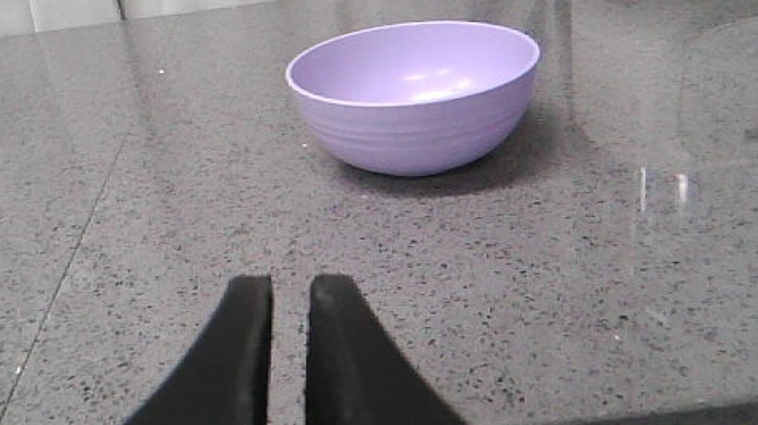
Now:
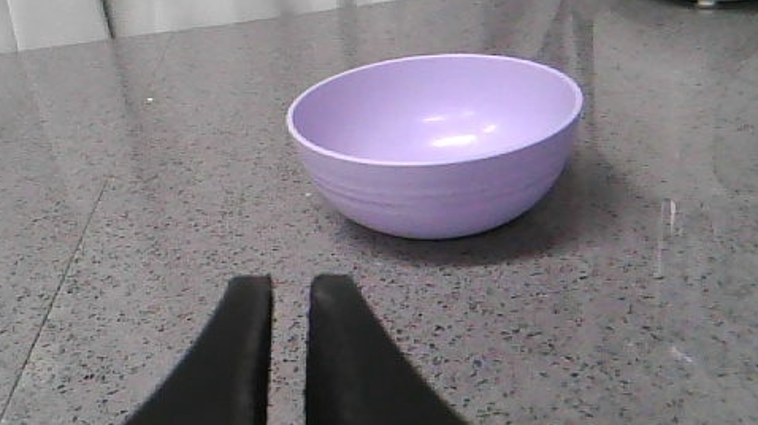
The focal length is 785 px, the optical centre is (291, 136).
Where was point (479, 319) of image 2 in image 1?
[448, 235]
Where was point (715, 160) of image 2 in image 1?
[661, 112]
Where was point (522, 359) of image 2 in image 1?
[480, 262]
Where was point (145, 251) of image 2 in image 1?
[162, 191]
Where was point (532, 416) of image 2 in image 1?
[486, 301]
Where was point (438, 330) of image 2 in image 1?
[413, 243]
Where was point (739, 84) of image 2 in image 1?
[691, 51]
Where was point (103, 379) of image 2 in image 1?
[131, 285]
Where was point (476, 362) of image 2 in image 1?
[443, 265]
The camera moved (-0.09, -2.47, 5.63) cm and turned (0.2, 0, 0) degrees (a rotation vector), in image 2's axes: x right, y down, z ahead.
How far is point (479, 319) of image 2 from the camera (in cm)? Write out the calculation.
Same point in image 1: (448, 235)
Lens distortion: small
Corrected for the turn = (448, 235) rotated by (-0.2, 0, 0) degrees = (448, 238)
Parallax in y = 238 - 319 = -81 px
Pixels from centre = 238 - 136 = 102 px
Depth = (focal length * move down - pixels from centre * move ahead) / parallax = (785 * (-2.47) - 102 * 5.63) / (-81) = (-1938.95 - 574.26) / (-81) = -2513.21 / (-81) = 31.0 cm
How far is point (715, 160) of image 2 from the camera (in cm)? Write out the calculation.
Same point in image 1: (661, 112)
Lens distortion: small
Corrected for the turn = (661, 112) rotated by (-0.2, 0, 0) degrees = (661, 115)
Parallax in x = 661 - 715 = -54 px
Pixels from centre = 661 - 291 = 370 px
Depth = (focal length * move right - pixels from centre * move ahead) / parallax = (785 * (-0.09) - 370 * 5.63) / (-54) = (-70.65 - 2083.1) / (-54) = -2153.75 / (-54) = 39.9 cm
